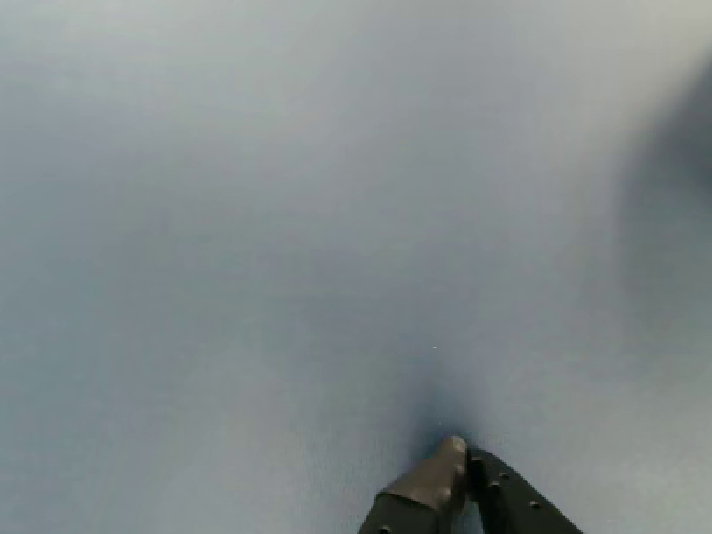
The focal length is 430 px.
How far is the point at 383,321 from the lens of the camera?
0.389 feet

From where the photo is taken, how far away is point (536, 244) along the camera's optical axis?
119mm

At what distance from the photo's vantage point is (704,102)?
0.405 ft

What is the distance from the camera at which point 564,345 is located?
112 mm

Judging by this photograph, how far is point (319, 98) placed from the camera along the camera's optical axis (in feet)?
0.446

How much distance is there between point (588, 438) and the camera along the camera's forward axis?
106mm

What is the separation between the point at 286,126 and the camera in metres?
0.135

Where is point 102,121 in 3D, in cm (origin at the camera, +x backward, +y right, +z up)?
(-14.1, -7.8, 4.4)

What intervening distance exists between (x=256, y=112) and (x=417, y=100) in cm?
4.9

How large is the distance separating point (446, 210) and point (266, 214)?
0.173 ft

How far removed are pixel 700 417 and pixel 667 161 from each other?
71mm

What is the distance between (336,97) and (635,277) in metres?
0.102

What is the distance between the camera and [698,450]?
10.2 centimetres

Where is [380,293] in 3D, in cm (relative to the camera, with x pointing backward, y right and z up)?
(-12.1, 0.7, -0.8)

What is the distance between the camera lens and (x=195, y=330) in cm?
12.4

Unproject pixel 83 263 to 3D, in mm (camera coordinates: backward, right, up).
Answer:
(-132, -79, 1)

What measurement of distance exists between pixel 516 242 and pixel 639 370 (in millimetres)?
47
